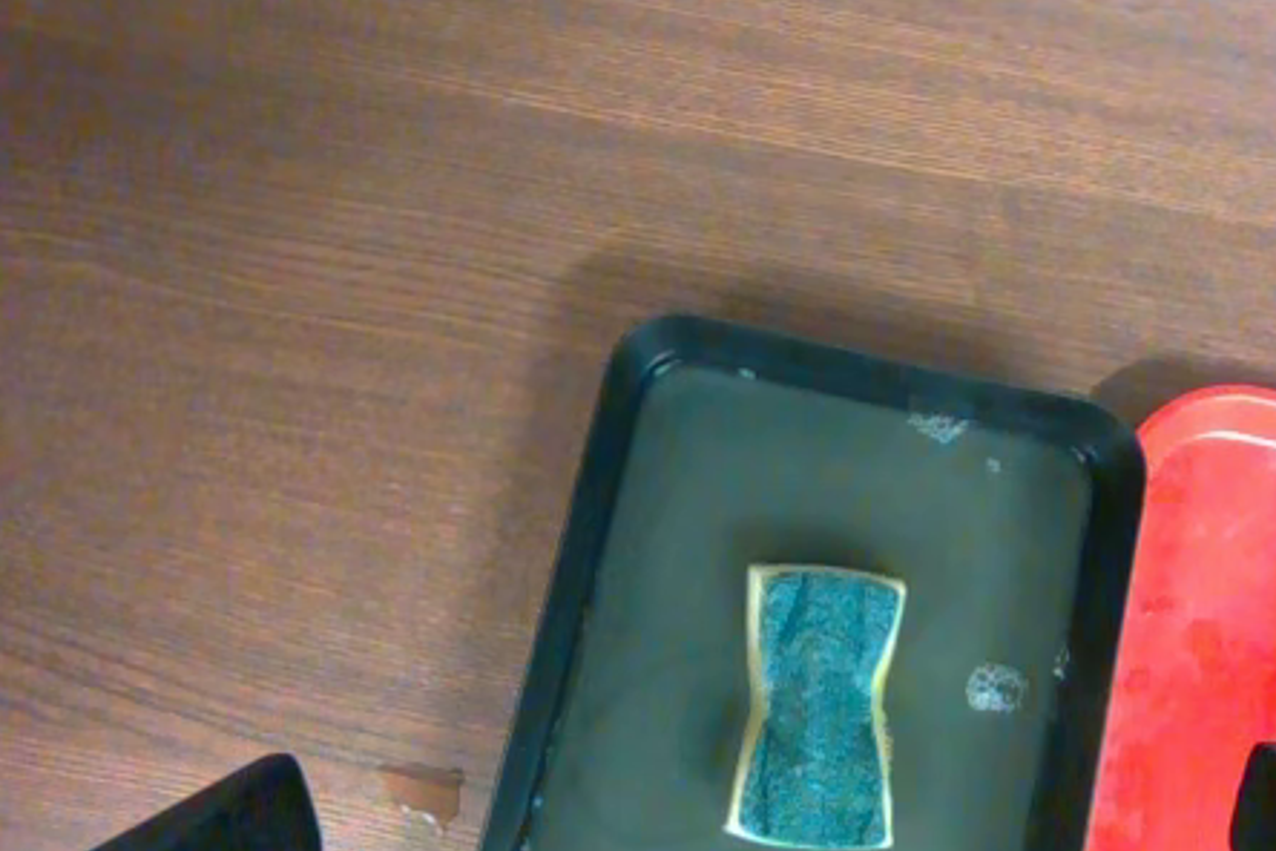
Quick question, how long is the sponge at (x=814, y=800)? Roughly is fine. Around 9 cm.
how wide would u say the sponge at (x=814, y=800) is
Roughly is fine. Around 5 cm.
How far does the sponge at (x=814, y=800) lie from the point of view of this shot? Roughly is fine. Around 31 cm.
